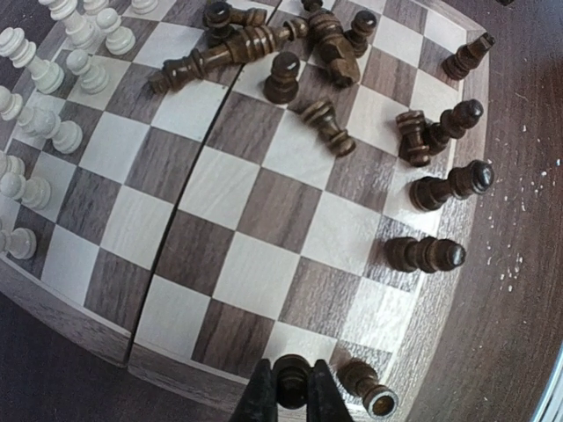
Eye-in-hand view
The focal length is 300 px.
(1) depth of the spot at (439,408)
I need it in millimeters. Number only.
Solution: 153
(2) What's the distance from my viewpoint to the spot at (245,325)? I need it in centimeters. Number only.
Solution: 12.2
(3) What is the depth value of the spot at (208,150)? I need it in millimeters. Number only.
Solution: 127
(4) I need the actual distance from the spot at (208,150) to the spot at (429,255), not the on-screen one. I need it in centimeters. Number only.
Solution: 10.2
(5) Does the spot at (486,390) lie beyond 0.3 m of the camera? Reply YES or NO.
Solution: NO.
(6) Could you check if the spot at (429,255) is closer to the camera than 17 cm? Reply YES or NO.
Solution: YES.
